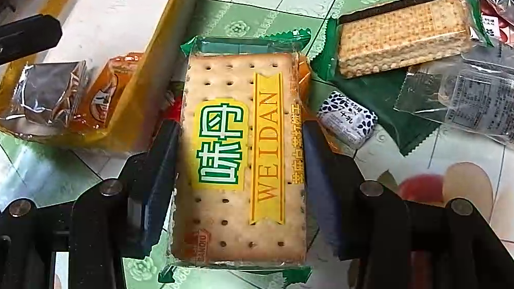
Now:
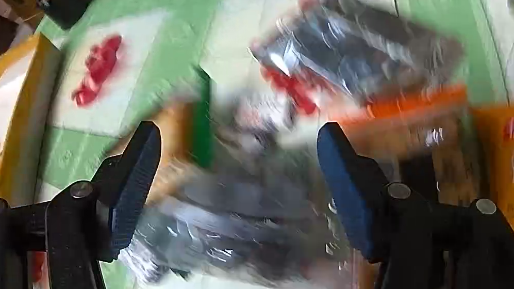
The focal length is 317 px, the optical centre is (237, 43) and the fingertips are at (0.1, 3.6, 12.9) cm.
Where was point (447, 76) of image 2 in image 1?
out of view
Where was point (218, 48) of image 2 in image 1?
out of view
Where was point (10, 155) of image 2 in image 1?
[176, 7]
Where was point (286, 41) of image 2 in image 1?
out of view
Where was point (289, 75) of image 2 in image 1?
[499, 8]
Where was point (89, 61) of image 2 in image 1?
out of view
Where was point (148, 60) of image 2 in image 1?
out of view
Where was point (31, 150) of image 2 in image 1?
[187, 14]
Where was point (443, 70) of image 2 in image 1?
out of view
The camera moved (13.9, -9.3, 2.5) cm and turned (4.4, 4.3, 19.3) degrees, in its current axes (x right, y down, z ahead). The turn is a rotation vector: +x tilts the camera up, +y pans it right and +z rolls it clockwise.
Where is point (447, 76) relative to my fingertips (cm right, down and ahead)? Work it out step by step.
In image 1: out of view, so can't triangulate
Depth by eye ≈ 13.9 cm
Right of the camera ≈ 11.0 cm
Down from the camera ≈ 1.7 cm
Offset = (right, down, depth) − fingertips = (11.0, 1.7, 13.9) − (0.1, 3.6, 12.9) = (10.9, -1.9, 1.0) cm
Would closing now pinch that exact spot? no
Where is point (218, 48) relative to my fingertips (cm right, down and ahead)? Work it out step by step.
In image 1: out of view, so can't triangulate
Depth by eye ≈ 23.9 cm
Right of the camera = (x − centre x) × depth / focal length = (218 − 237) × 23.9 / 317 = -1.4 cm
Down from the camera = (y − centre y) × depth / focal length = (48 − 43) × 23.9 / 317 = 0.4 cm
Offset = (right, down, depth) − fingertips = (-1.4, 0.4, 23.9) − (0.1, 3.6, 12.9) = (-1.5, -3.2, 11.0) cm
Would closing now pinch that exact spot? no
